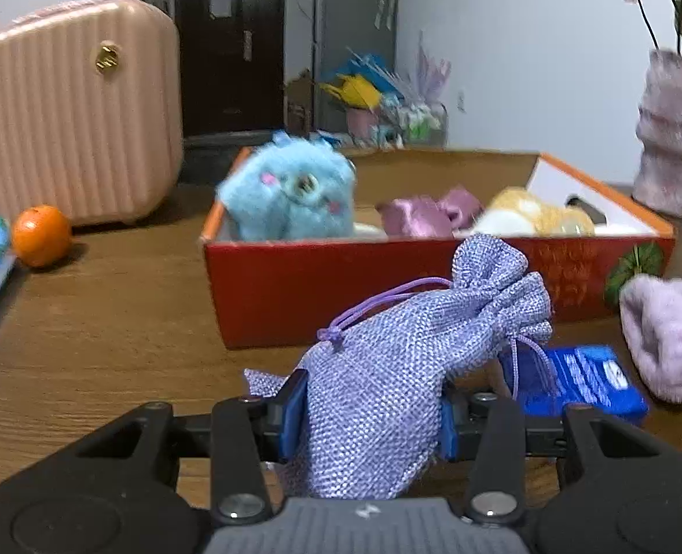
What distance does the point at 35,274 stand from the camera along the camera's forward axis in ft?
1.10

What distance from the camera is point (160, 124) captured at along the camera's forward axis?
39.6 cm

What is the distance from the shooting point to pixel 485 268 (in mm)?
163

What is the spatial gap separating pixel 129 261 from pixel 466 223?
29.2 cm

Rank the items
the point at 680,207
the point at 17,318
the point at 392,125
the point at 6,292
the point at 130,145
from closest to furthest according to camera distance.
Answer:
the point at 17,318 < the point at 6,292 < the point at 130,145 < the point at 680,207 < the point at 392,125

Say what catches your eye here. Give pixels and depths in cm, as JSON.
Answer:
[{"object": "dark brown door", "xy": [231, 39], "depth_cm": 401.5}, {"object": "tall grey cabinet", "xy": [355, 26], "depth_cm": 259.1}]

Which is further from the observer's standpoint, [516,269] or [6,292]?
[6,292]

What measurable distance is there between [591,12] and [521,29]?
37.9 cm

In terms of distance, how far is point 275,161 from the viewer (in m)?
0.26

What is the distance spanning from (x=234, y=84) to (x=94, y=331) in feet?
15.22

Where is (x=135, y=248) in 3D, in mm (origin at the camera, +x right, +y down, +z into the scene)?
(-195, -26, 379)

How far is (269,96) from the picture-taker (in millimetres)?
4417

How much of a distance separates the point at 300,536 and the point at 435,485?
14.1 cm

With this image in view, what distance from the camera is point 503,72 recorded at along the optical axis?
1371 millimetres

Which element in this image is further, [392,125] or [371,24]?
[371,24]

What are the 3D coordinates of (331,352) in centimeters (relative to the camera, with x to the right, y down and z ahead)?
(-0.3, 2.4, 13.9)

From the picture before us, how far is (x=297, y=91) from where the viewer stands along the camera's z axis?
401.9 cm

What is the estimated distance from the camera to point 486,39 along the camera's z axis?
4.770 feet
